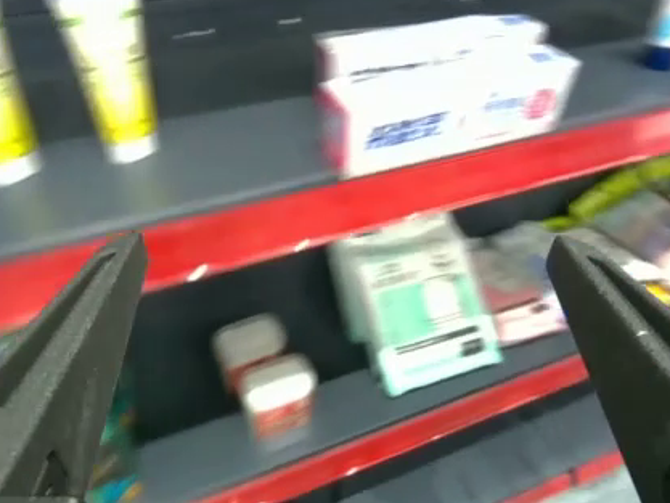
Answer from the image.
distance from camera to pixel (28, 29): 534 mm
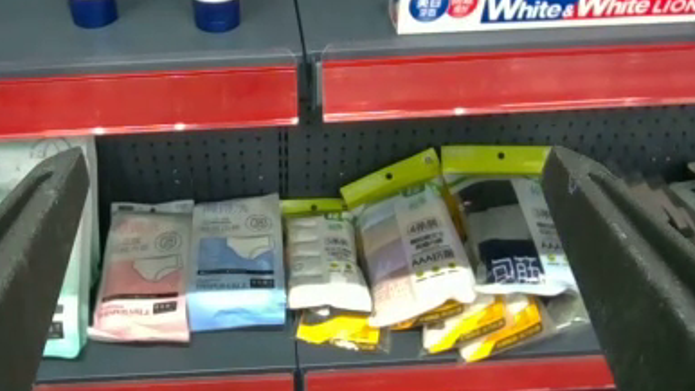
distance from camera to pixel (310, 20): 434 mm
